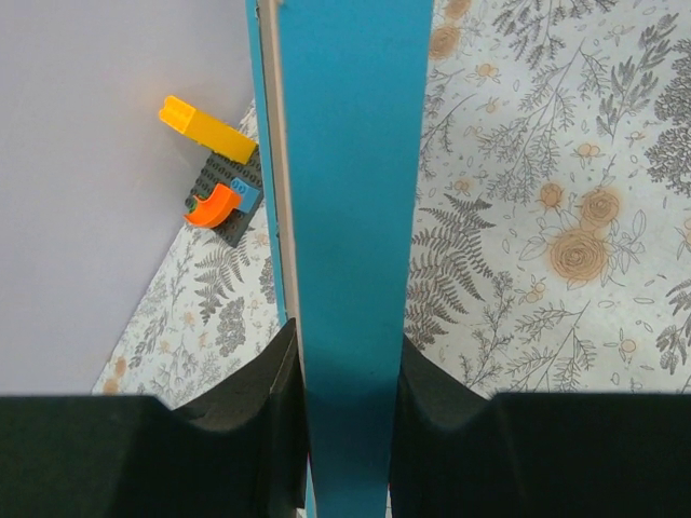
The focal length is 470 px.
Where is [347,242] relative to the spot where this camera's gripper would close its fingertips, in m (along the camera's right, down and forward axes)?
(0.000, -0.023, -0.067)

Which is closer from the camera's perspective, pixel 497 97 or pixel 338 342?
pixel 338 342

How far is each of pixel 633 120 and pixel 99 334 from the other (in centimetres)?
69.8

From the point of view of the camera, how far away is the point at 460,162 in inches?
17.33

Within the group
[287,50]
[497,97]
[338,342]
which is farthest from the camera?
[497,97]

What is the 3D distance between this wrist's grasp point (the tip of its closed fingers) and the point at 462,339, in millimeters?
279

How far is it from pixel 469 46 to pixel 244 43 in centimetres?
29.7

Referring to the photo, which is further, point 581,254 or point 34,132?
point 34,132

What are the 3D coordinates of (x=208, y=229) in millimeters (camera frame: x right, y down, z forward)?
(-185, -40, 632)

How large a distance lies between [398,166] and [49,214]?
587 millimetres

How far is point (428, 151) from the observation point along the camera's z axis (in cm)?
46.2

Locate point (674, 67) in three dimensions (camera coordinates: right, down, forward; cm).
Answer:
(25.5, -14.8, 35.3)

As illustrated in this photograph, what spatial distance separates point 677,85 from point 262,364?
1.313 feet

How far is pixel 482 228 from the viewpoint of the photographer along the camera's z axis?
16.31 inches

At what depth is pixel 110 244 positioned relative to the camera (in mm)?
615

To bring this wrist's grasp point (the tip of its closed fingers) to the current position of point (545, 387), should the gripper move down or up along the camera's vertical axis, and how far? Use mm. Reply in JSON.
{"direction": "down", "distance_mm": 81}

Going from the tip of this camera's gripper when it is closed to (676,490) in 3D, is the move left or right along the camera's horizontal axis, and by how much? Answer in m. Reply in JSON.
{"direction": "right", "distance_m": 0.021}

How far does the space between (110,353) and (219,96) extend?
1.359 ft

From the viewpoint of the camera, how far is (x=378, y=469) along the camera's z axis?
10.9cm

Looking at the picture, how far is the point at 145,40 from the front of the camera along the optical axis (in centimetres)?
51.9

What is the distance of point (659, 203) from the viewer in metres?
0.340

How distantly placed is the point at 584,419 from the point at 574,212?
1.255ft

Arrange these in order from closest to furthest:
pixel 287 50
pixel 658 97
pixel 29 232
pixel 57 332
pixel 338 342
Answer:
pixel 287 50
pixel 338 342
pixel 658 97
pixel 29 232
pixel 57 332

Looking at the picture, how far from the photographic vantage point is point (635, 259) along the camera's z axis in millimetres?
341

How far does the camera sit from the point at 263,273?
556mm

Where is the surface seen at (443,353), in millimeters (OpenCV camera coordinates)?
(87, 84, 410)

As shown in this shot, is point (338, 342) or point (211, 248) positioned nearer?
point (338, 342)
